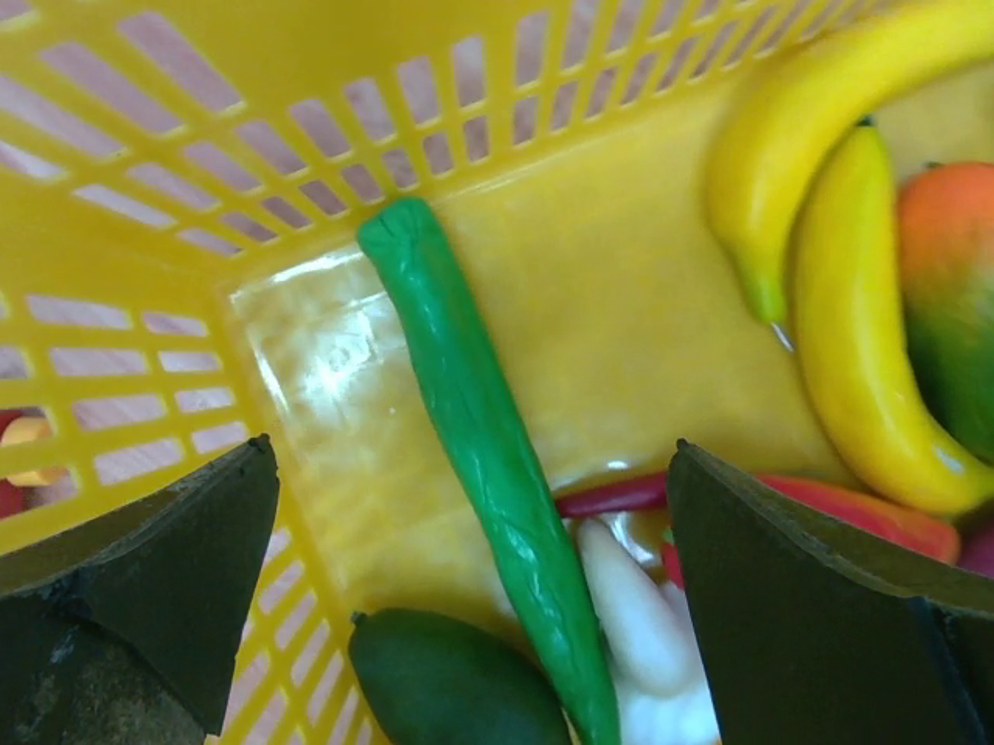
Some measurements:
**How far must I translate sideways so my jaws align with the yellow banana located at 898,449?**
0.158 m right

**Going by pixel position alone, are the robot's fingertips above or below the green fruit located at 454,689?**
above

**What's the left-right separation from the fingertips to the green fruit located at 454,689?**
0.007 m left

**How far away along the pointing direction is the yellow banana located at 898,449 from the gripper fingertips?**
0.056 m

